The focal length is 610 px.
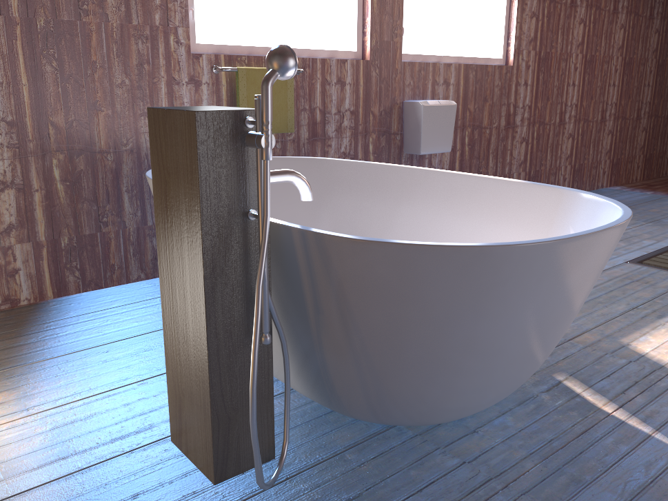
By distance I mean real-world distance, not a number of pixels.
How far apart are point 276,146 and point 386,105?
0.92m

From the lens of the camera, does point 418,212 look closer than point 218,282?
No

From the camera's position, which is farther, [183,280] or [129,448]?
[129,448]

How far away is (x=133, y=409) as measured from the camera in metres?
1.97

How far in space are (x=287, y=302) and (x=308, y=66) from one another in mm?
2270

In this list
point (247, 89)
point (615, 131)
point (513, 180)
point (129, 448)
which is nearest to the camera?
point (129, 448)

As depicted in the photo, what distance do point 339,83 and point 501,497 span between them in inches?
112

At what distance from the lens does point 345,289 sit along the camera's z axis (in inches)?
61.4

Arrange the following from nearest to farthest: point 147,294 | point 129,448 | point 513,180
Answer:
point 129,448 → point 513,180 → point 147,294

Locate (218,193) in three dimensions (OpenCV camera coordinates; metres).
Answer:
(-0.27, -0.13, 1.43)

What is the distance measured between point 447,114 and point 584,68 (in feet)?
6.93

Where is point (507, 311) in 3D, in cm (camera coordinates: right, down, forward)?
(44, 15, 154)

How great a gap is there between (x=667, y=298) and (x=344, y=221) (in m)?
1.64

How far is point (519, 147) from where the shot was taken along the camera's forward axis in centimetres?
516

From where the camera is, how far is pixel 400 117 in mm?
4212

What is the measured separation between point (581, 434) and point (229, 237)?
3.97ft

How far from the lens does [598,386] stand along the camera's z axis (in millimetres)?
2128

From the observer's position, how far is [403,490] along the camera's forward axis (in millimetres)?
1581

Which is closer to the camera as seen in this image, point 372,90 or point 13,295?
point 13,295

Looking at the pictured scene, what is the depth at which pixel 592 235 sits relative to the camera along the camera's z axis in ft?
5.05

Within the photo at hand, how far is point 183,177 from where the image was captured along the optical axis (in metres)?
1.44

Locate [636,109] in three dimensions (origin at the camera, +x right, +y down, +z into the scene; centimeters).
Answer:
(315, -147, 635)

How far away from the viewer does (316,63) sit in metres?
3.68
